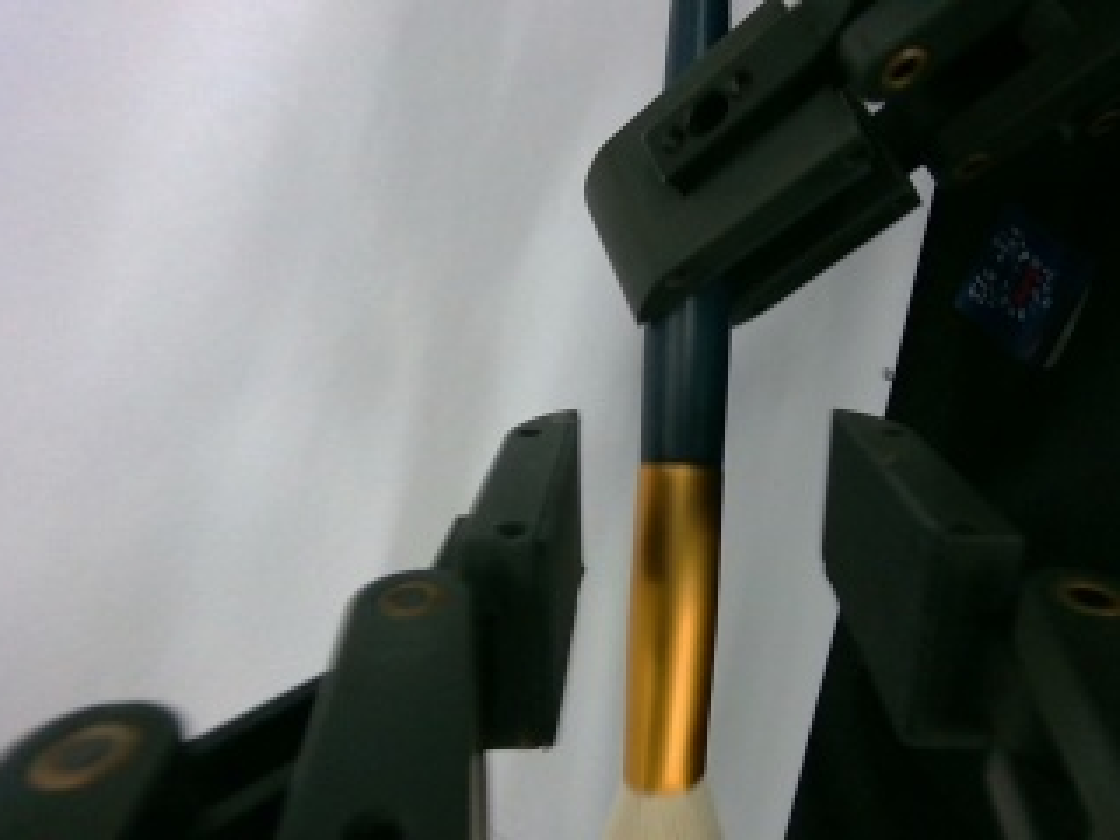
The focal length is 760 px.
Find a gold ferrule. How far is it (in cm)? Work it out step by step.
Pixel: (677, 551)
Endpoints: (664, 793), (679, 468)
Size in pixels = √((679 − 664)² + (793 − 468)²) = 325 px
Real size ≈ 4.0 cm
Depth = focal length × real size / size in pixels = 760 × 4.0 / 325 = 9.4 cm
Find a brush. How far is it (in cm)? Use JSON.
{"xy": [677, 435], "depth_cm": 9.3}
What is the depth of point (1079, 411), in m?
0.219
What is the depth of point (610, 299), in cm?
18.4
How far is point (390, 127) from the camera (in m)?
0.172
